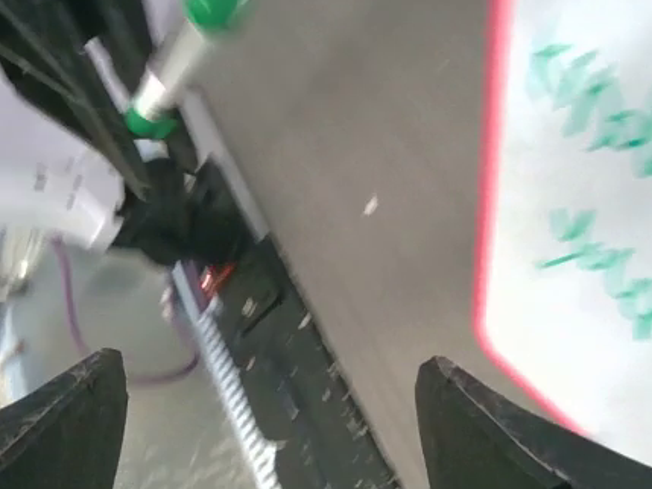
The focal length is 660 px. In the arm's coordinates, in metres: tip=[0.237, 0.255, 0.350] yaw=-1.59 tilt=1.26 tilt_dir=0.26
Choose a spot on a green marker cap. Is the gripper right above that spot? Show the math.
Green marker cap: pixel (151, 129)
Where the gripper would land: (637, 434)
Offset right in the picture ≈ -0.067 m
Offset up in the picture ≈ 0.091 m
Picture right, in the arm's axes = (cos(yaw), sin(yaw)) = (cos(-1.59), sin(-1.59)) = (-0.019, -1.000)
Picture up, in the arm's axes = (-sin(yaw), cos(yaw)) = (1.000, -0.019)
Move = offset right · picture right + offset up · picture up = -0.067 · (-0.019, -1.000) + 0.091 · (1.000, -0.019) = (0.092, 0.065) m
Goal = tip + move = (0.237, 0.255) + (0.092, 0.065) = (0.329, 0.320) m
Distance to move = √(0.092² + 0.065²) = 0.113 m
Lined up (within 0.02 m)? 0.113 ≥ 0.02, so no
